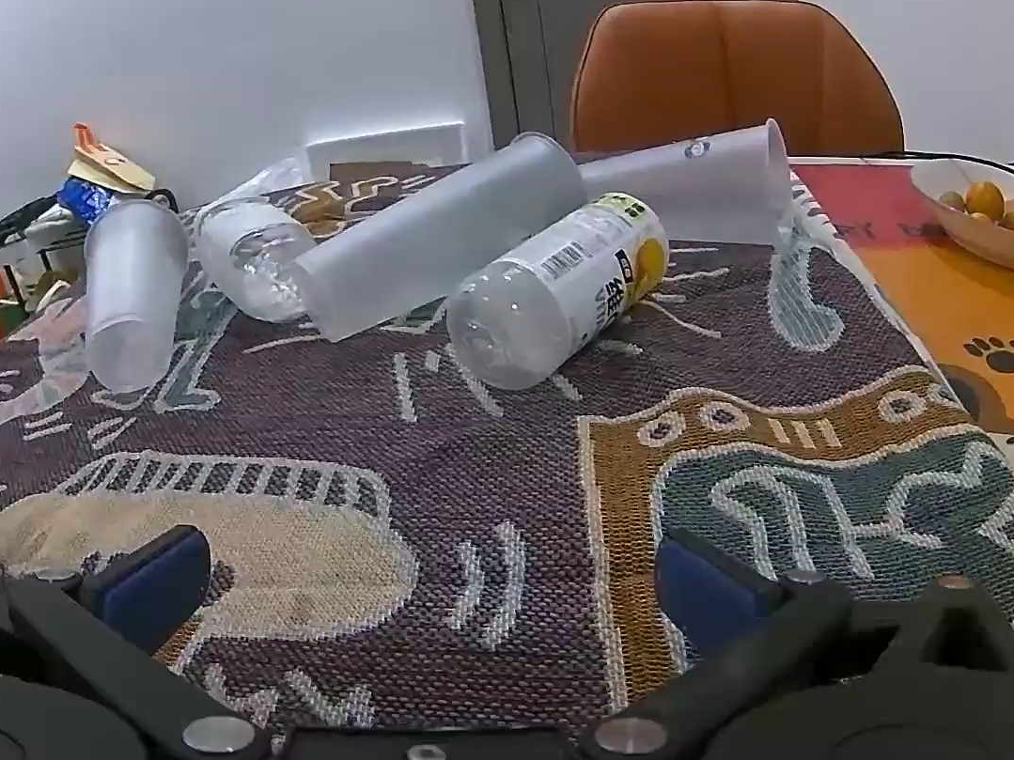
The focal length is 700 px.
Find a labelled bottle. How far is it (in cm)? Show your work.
Position in the image: (558, 296)
Endpoints: (523, 242), (595, 337)
Size in the image = √((595 - 523)² + (337 - 242)²) = 119 px
Actual size ≈ 5.7 cm
Distance from the camera = focal length × actual size / size in the image = 700 × 5.7 / 119 = 33.5 cm
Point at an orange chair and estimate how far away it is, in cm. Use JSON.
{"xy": [737, 75], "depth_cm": 82.2}
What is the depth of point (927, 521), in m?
0.199
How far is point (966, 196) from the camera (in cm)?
41.9
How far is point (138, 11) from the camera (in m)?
1.711
